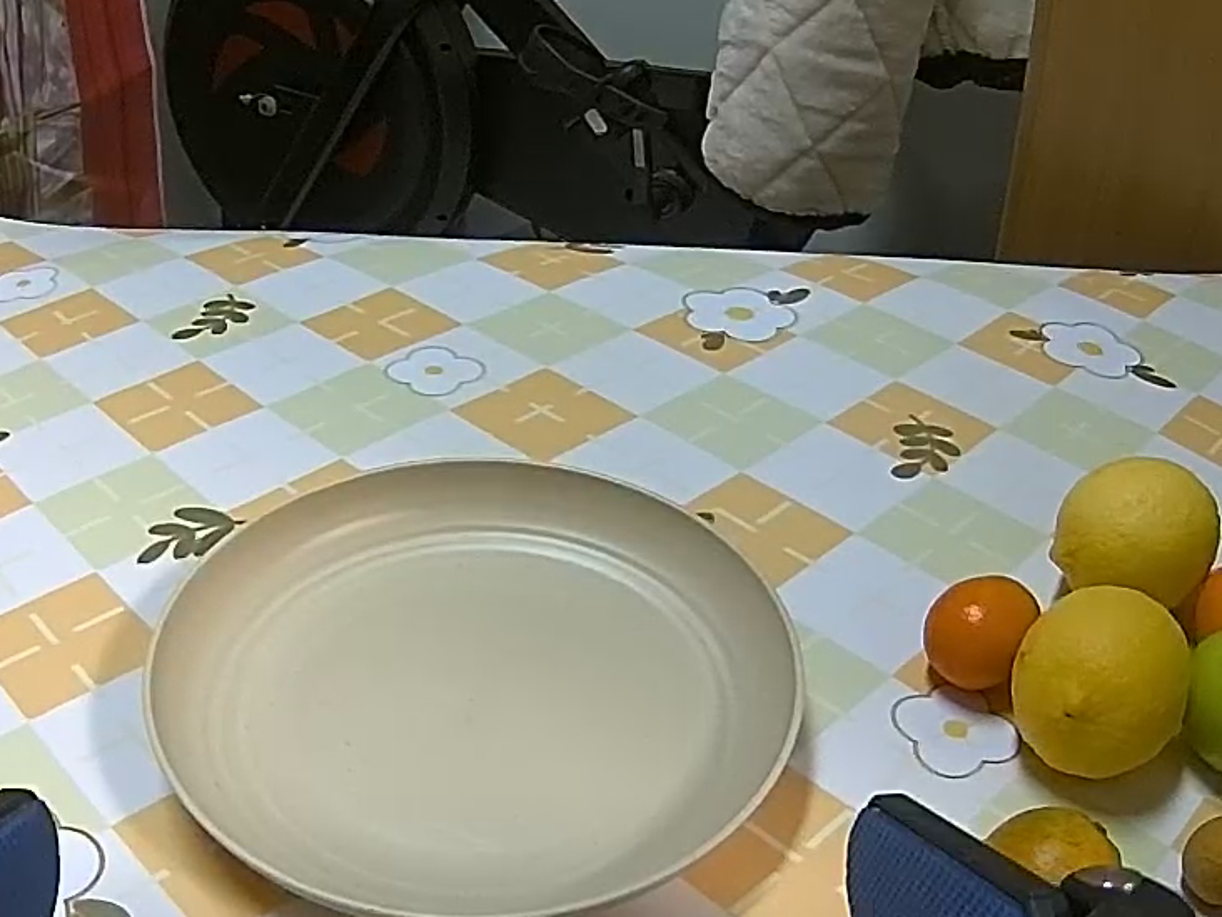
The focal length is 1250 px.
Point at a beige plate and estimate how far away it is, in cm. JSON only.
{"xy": [433, 694], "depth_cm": 38.9}
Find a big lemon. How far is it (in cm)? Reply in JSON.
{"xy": [1100, 678], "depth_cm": 32.3}
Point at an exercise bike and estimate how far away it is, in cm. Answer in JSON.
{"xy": [339, 91], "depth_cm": 140.0}
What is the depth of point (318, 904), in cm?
33.1
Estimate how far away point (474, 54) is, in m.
1.344
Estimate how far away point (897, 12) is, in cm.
87.1
